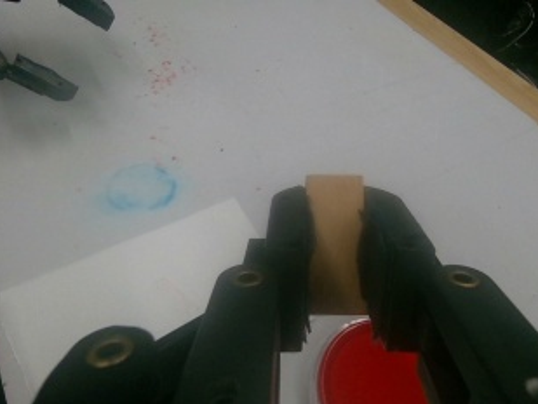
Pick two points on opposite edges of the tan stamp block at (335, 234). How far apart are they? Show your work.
Actual span ~ 3.6 cm
Edges: (334, 174), (337, 313)
Span in the image = sqrt((337 - 334)**2 + (313 - 174)**2) = 139 px
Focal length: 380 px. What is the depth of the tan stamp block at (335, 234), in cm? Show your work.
Depth = focal length * actual span / span in the image = 380 * 3.6 / 139 = 9.8 cm
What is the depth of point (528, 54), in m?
1.668
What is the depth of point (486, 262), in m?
0.283
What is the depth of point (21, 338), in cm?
20.6
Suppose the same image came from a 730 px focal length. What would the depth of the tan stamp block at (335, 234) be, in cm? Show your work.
Depth = focal length * actual span / span in the image = 730 * 3.6 / 139 = 18.9 cm
